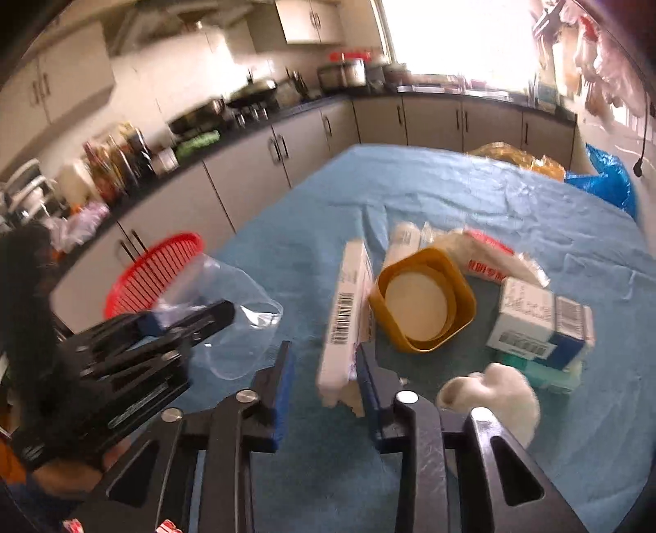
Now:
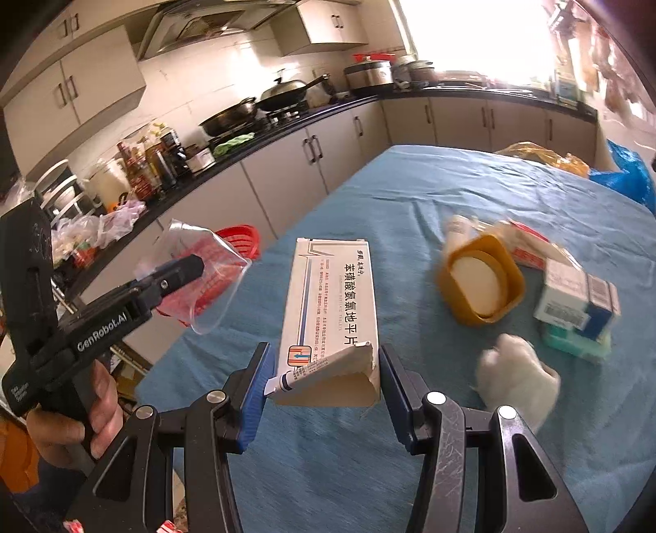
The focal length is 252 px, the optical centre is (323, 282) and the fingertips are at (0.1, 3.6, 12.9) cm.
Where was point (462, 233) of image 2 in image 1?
[408, 244]
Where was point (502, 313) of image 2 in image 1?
[443, 339]
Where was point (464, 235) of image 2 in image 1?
[409, 246]
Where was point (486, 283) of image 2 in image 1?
[429, 303]
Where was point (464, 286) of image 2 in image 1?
[396, 309]
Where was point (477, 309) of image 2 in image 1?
[413, 335]
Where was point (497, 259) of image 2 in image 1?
[445, 275]
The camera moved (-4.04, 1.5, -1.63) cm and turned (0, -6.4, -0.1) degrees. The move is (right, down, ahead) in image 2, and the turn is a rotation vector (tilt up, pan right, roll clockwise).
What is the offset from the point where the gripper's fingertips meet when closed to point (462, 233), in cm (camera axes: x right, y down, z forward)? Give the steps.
In image 1: (408, 244)
Lens distortion: too large to triangulate
Depth by eye ≈ 21.8 cm
Right of the camera ≈ 13.8 cm
Down from the camera ≈ -4.9 cm
Offset = (right, down, depth) - fingertips = (13.8, -4.9, 21.8) - (0.1, 3.6, 12.9) = (13.7, -8.5, 8.9) cm
Between the fingers? no
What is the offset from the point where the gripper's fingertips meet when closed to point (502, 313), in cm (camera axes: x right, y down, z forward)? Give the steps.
In image 1: (443, 339)
Lens distortion: significant, but it mostly cancels in the depth
With the camera's turn undone = (443, 339) rotated by (0, 6.4, 0.1) degrees = (480, 343)
Shift in y = 343 - 313 = 30 px
Pixels from centre = 343 - 282 = 61 px
Depth = (focal length × move down - pixels from centre × move ahead) / shift = (252 × 1.5 - 61 × (-1.63)) / 30 = (378 - (-99.43)) / 30 = 477.43 / 30 = 15.9 cm
Right of the camera ≈ 13.9 cm
Down from the camera ≈ 2.4 cm
Offset = (right, down, depth) - fingertips = (13.9, 2.4, 15.9) - (0.1, 3.6, 12.9) = (13.8, -1.2, 3.0) cm
Between the fingers? no
